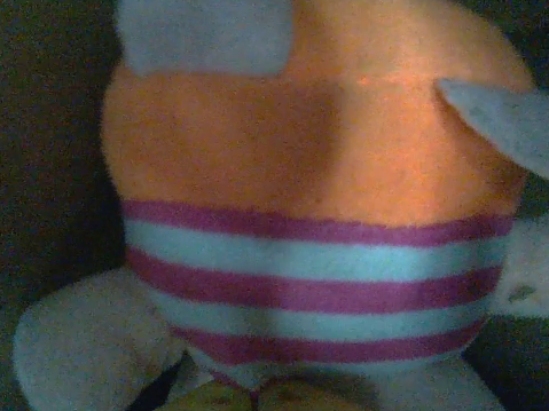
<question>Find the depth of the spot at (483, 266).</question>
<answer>The camera sees the spot at (483, 266) at a depth of 82 millimetres.</answer>
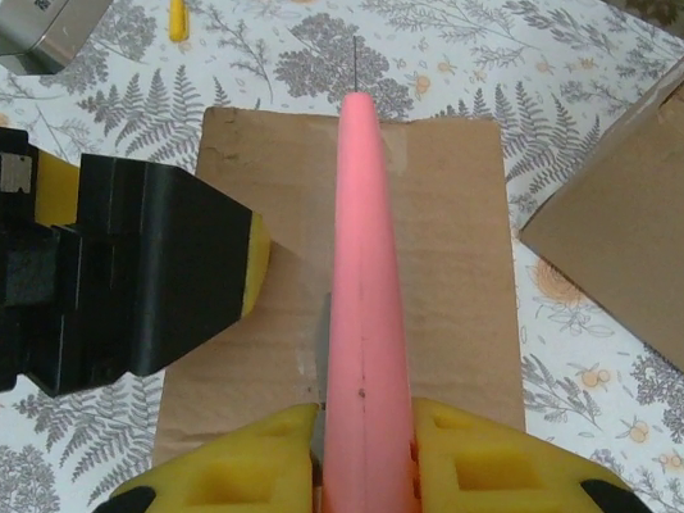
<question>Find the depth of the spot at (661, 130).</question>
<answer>The camera sees the spot at (661, 130) at a depth of 227 millimetres.</answer>
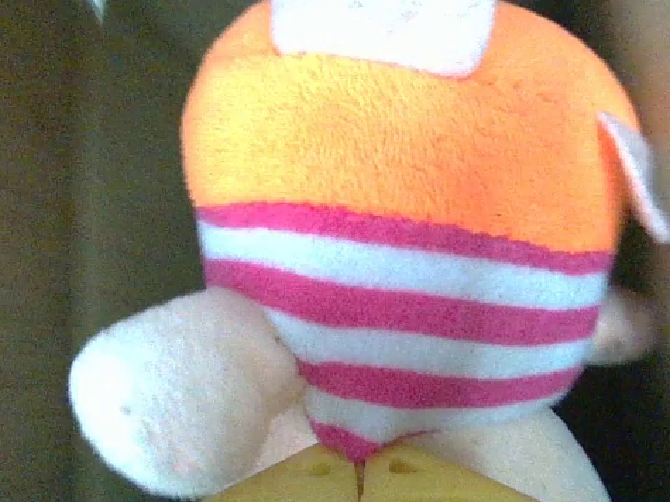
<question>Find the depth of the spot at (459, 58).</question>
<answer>The camera sees the spot at (459, 58) at a depth of 75 millimetres.</answer>
